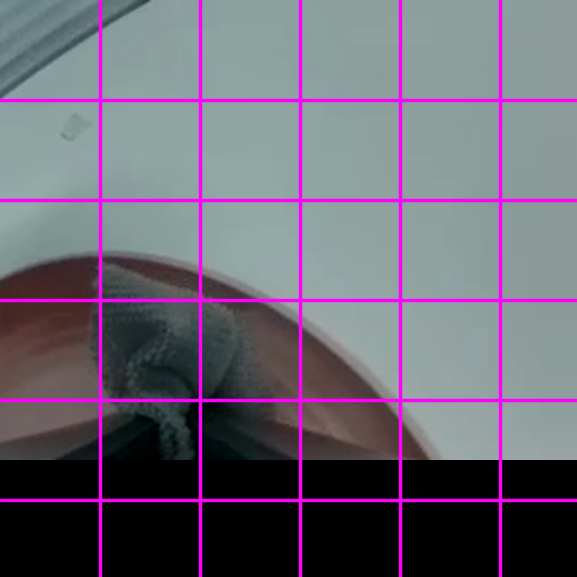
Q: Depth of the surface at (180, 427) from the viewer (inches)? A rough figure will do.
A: The surface at (180, 427) appears at a camera distance of 3 inches.
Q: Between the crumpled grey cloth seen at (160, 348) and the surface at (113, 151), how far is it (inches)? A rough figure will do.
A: The estimated distance from the crumpled grey cloth seen at (160, 348) to the surface at (113, 151) is 6 inches.
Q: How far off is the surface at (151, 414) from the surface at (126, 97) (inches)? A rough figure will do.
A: The real-world distance between the surface at (126, 97) and the surface at (151, 414) is approximately 8 inches.
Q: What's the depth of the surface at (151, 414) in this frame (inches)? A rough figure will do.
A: The surface at (151, 414) is at a depth of 3 inches.
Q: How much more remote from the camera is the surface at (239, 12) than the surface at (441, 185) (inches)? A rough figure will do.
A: From the viewpoint, the surface at (239, 12) is farther than the surface at (441, 185) by approximately 4 inches.
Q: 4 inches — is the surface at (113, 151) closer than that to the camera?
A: no
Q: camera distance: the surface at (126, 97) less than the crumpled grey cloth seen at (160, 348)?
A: no
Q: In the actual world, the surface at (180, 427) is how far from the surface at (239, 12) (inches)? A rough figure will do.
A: The surface at (239, 12) lies at a distance from the surface at (180, 427) of about 11 inches.
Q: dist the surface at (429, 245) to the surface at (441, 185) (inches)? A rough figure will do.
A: distance from the surface at (429, 245) to the surface at (441, 185) is roughly 1 inch
